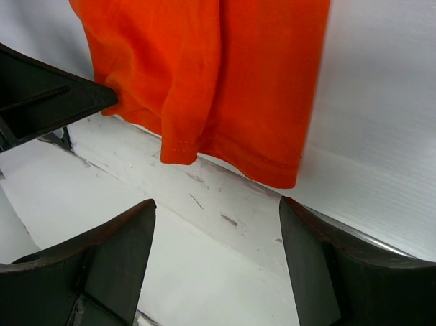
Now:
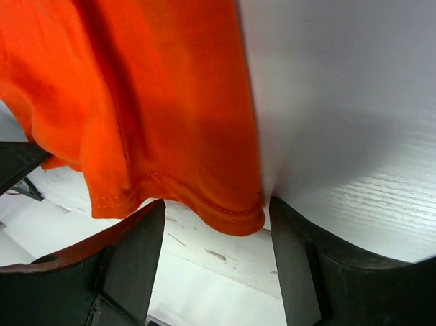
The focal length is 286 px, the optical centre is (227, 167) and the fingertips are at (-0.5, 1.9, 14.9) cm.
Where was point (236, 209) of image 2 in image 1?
[281, 162]
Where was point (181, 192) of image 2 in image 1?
[229, 148]
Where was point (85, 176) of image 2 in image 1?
[159, 123]
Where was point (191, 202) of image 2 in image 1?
[236, 156]
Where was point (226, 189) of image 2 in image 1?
[279, 143]
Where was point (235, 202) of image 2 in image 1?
[282, 156]
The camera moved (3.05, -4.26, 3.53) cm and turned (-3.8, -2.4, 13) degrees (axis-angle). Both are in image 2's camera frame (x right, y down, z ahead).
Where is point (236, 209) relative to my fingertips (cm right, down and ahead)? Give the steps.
In image 1: (281, 162)
Lens distortion: small
Corrected for the turn = (281, 162) rotated by (3.8, 2.4, -13) degrees = (289, 129)
Disparity in y = 129 - 209 = -80 px
Pixels from centre = 129 - 167 = -38 px
Depth = (focal length · move down - pixels from centre · move ahead) / disparity = (286 · (-4.26) - (-38) · 3.53) / (-80) = (-1218.36 - (-134.14)) / (-80) = -1084.22 / (-80) = 13.6 cm
Right of the camera = (x - centre x) · depth / focal length = (236 - 227) · 13.6 / 286 = 0.4 cm
Down from the camera = (y - centre y) · depth / focal length = (209 - 167) · 13.6 / 286 = 2.0 cm
From the fingertips = (right, down, depth) - fingertips = (0.4, 2.0, 13.6) - (-0.5, 1.9, 14.9) = (0.9, 0.1, -1.3) cm
Between the fingers? yes
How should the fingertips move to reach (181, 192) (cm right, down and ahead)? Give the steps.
In image 1: (229, 148)
Lens distortion: small
Corrected for the turn = (229, 148) rotated by (3.8, 2.4, -13) degrees = (234, 128)
Disparity in y = 128 - 192 = -64 px
Pixels from centre = 128 - 167 = -39 px
Depth = (focal length · move down - pixels from centre · move ahead) / disparity = (286 · (-4.26) - (-39) · 3.53) / (-64) = (-1218.36 - (-137.67)) / (-64) = -1080.69 / (-64) = 16.9 cm
Right of the camera = (x - centre x) · depth / focal length = (181 - 227) · 16.9 / 286 = -2.7 cm
Down from the camera = (y - centre y) · depth / focal length = (192 - 167) · 16.9 / 286 = 1.5 cm
From the fingertips = (right, down, depth) - fingertips = (-2.7, 1.5, 16.9) - (-0.5, 1.9, 14.9) = (-2.2, -0.4, 2.0) cm
Between the fingers? no
